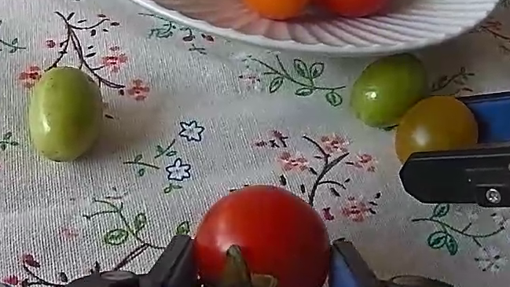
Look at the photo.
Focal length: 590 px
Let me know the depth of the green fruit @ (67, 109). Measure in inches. I'd estimate 7.5 in.
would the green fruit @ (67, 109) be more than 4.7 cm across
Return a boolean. False
